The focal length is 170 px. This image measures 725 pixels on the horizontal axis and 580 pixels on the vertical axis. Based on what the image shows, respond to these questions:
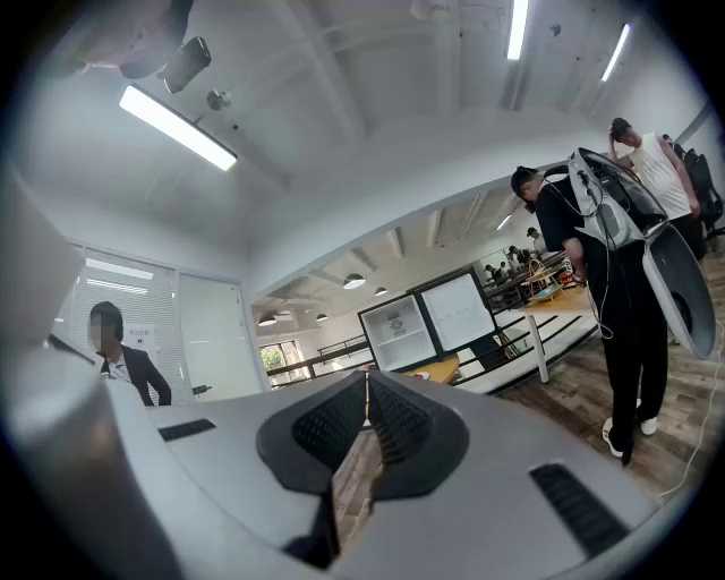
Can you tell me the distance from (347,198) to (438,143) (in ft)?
4.906

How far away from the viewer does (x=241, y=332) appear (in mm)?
1965

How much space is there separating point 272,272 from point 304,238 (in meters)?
0.684

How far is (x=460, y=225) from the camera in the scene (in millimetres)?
4789

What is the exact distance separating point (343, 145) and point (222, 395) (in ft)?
11.701

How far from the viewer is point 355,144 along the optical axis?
209.3 cm

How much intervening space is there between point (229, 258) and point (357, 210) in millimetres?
2056

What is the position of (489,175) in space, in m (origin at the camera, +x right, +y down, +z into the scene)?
(1.469, -1.359, 1.578)

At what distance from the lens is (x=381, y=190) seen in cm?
195.6

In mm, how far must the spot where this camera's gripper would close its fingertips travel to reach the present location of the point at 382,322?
1201

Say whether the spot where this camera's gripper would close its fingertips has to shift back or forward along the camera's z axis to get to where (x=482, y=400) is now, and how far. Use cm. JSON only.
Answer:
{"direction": "back", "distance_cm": 4.7}

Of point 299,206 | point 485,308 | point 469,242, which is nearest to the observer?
point 485,308

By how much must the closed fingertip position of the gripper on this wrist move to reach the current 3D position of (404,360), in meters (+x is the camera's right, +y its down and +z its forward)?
(0.264, 0.444, 1.002)

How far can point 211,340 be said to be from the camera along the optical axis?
5.082 ft

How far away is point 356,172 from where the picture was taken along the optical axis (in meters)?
2.115

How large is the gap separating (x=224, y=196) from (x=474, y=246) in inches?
243.58

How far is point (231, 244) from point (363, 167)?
7.682 feet

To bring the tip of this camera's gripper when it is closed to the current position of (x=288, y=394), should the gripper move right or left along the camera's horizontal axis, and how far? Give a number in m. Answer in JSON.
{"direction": "left", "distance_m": 0.030}

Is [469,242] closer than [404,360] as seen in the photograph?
No

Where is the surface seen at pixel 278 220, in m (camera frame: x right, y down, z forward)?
(-1.402, -1.067, 2.418)

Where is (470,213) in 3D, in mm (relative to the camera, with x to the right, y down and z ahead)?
(3035, -2198, 4379)

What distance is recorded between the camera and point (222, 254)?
2.095 metres

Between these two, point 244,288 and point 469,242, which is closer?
point 244,288

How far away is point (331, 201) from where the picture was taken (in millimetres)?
2156

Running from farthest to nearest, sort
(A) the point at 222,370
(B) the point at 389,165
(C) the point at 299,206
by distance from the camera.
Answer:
(C) the point at 299,206 > (B) the point at 389,165 > (A) the point at 222,370

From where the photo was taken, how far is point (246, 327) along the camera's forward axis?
2051mm

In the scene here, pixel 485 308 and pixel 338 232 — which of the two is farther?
pixel 338 232
